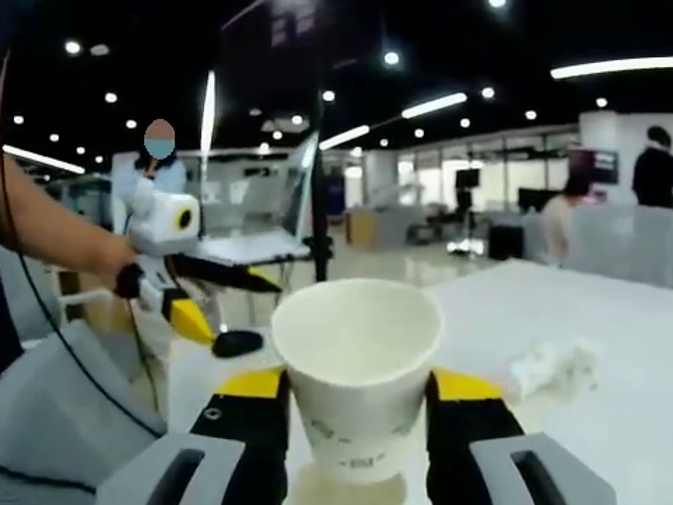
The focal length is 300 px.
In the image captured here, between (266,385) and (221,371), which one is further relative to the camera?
(221,371)

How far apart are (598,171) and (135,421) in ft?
10.86

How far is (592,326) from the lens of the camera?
43.1 cm

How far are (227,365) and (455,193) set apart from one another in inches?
189.72

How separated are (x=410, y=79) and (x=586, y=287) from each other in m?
4.01

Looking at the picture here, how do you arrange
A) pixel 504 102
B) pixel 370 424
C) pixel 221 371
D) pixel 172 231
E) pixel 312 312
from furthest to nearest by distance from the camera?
pixel 504 102 → pixel 221 371 → pixel 172 231 → pixel 312 312 → pixel 370 424

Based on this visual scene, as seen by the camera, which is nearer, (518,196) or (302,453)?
(302,453)

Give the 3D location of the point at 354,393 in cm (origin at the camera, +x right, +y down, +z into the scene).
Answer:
(0.5, 4.3, 8.3)

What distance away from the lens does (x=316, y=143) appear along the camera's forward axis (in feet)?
1.91

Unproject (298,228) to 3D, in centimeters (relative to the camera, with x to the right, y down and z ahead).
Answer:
(-7.8, -4.9, 61.1)

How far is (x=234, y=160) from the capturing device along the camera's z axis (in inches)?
233.44

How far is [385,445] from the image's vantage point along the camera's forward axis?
10.0 centimetres

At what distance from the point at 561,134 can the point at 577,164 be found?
122.11 inches

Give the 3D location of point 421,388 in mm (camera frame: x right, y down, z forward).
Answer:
(30, 50, 97)

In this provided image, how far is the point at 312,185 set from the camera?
30.49 inches

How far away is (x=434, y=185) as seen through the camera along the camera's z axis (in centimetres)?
553.8

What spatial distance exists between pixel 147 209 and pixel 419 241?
5768 mm

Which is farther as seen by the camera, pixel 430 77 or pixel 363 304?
pixel 430 77

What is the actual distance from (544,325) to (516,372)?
11.14 inches

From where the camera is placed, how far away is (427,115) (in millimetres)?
5309

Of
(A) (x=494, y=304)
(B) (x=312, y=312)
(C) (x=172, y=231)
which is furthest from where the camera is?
(A) (x=494, y=304)

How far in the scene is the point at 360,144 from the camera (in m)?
5.83

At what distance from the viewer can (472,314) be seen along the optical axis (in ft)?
1.98
